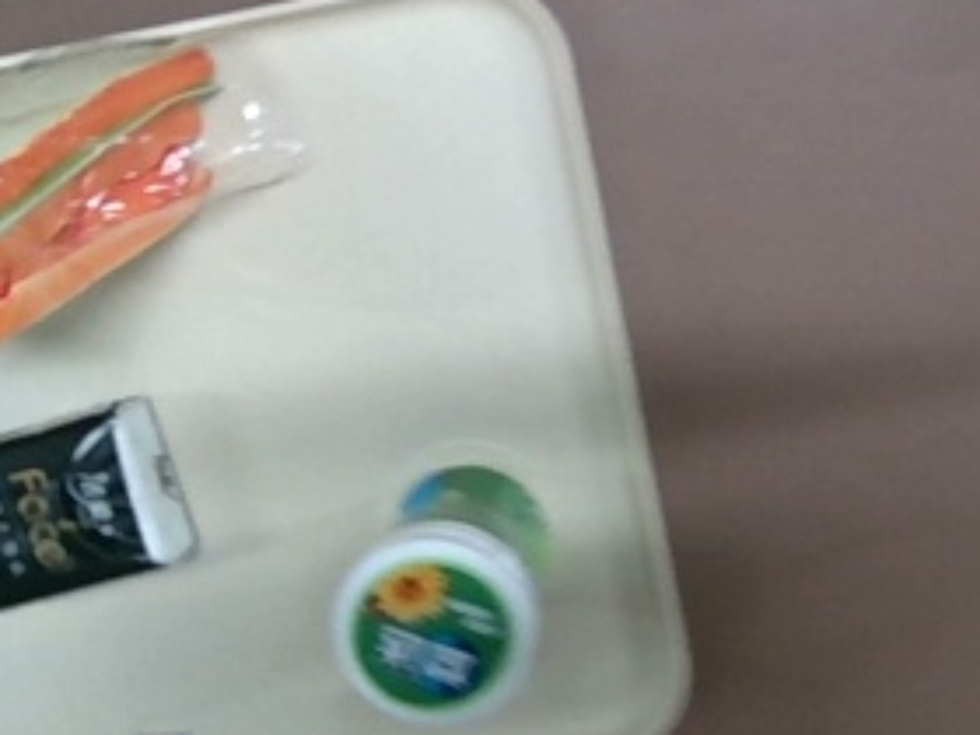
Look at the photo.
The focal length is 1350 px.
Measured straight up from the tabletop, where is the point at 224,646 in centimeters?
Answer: 0.0 centimeters
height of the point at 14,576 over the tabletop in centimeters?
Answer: 3.2 centimeters
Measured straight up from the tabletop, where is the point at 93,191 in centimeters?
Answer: 5.7 centimeters
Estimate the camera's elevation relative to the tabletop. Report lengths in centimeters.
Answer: 44.0 centimeters
